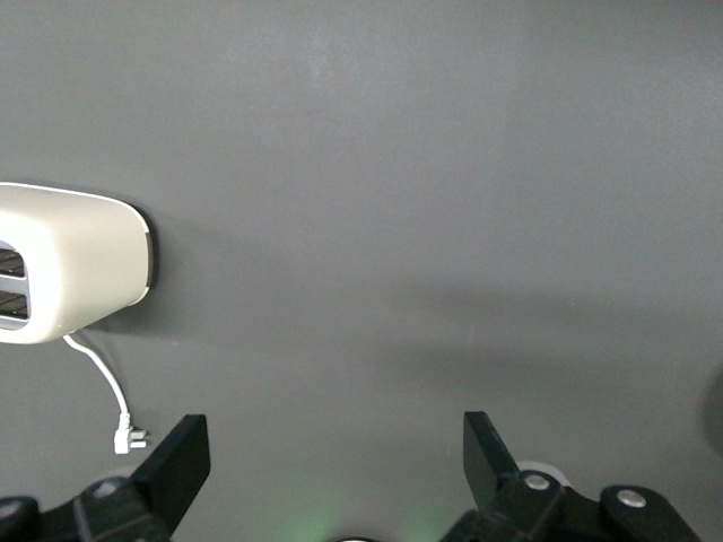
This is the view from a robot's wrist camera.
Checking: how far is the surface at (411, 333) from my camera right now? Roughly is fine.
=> 21 in
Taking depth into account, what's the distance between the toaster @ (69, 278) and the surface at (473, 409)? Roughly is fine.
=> 19 in
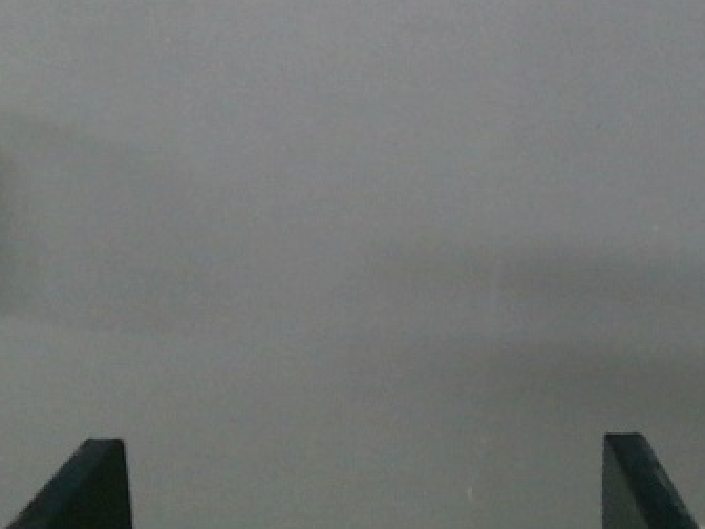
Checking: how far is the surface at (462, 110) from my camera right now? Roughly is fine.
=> 22 in
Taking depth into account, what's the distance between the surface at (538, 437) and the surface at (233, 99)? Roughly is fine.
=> 13 in
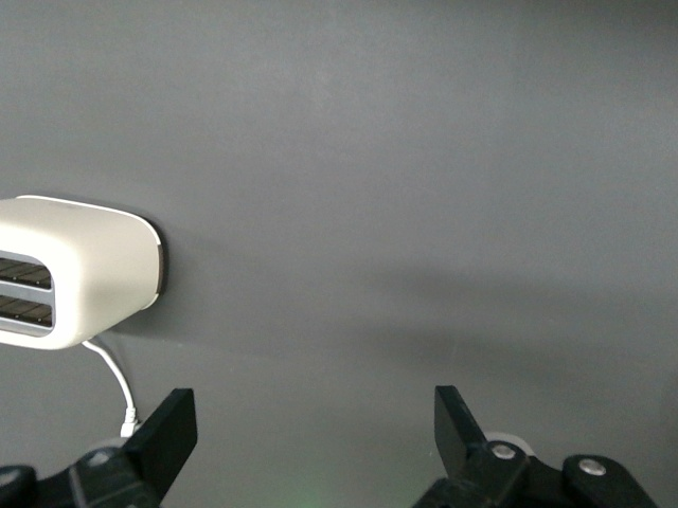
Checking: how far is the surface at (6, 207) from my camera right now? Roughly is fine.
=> 18 in
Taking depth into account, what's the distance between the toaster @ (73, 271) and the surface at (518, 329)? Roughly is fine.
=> 20 in
